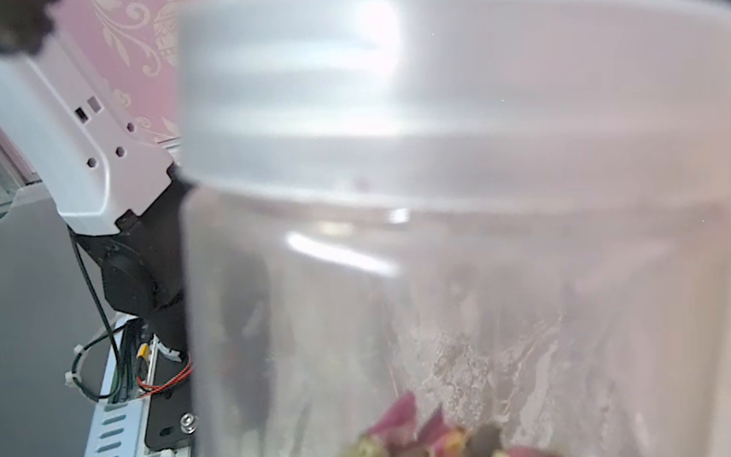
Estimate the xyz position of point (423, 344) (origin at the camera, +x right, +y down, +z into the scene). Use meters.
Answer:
(0.006, 0.010, 0.052)

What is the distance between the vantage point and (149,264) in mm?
411

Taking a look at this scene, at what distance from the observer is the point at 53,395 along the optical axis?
1.688 ft

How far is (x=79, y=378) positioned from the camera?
0.52 meters

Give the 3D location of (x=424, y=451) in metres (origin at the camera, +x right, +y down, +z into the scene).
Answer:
(0.006, 0.019, 0.052)

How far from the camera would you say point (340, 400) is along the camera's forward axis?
2.25 inches

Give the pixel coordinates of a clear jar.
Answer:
(452, 280)

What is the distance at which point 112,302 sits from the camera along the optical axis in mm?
432

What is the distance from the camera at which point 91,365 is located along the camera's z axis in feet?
1.72

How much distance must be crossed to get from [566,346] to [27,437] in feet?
1.77

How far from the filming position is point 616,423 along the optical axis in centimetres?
5.4

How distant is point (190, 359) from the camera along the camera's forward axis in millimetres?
490
